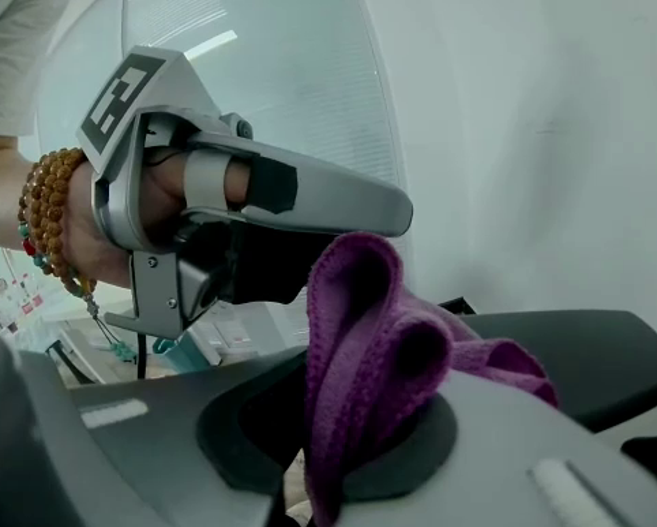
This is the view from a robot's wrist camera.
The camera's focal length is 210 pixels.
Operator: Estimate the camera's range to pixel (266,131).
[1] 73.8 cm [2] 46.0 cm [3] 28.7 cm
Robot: 1
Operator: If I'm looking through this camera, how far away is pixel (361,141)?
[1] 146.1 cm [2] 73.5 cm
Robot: 2
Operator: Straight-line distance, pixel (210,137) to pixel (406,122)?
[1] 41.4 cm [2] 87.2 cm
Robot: 2
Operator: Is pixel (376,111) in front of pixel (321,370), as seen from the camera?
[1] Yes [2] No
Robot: 2
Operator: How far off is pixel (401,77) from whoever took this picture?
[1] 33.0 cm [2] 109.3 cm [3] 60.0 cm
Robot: 3
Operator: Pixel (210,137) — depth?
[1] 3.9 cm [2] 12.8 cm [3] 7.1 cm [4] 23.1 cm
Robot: 3
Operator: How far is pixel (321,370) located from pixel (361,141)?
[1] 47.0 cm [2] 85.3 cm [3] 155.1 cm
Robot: 2
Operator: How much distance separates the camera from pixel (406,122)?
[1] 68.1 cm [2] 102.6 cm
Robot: 1
